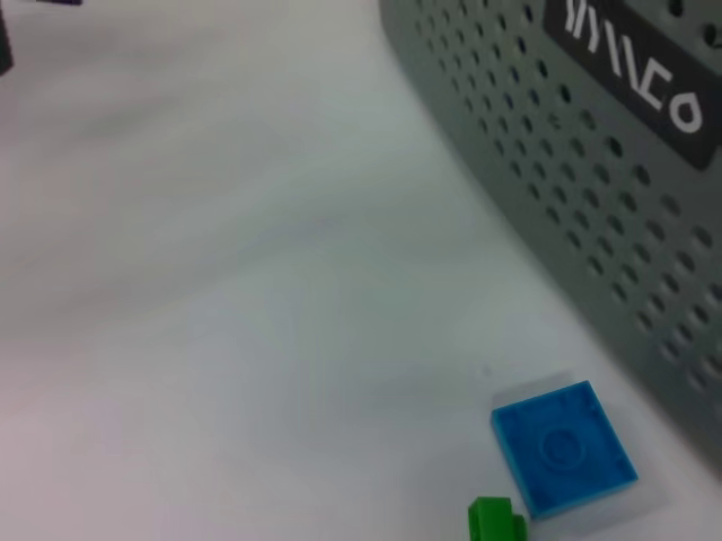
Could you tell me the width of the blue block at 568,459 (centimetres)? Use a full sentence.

A gripper closing on the blue block at 568,459 needs an opening of about 3.3 cm.

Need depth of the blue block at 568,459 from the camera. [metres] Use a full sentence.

The blue block at 568,459 has a depth from the camera of 0.203 m.

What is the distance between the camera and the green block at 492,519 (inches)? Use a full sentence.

Along the camera's viewing axis, the green block at 492,519 is 7.5 in out.

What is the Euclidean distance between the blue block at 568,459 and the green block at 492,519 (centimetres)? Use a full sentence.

The distance of the blue block at 568,459 from the green block at 492,519 is about 3.1 cm.

